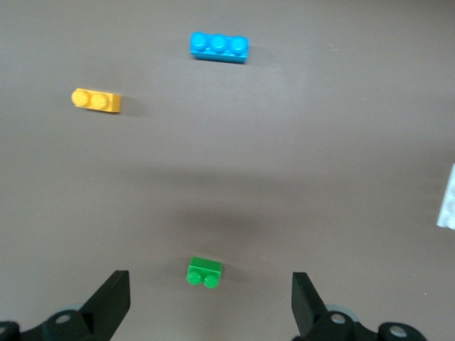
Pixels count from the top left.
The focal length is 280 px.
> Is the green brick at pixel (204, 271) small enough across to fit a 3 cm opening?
No
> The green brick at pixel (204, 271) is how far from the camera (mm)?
525 mm
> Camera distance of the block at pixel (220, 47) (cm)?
43.9 cm
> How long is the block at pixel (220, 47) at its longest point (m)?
0.095 m
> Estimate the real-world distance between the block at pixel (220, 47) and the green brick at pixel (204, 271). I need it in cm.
40.0 cm
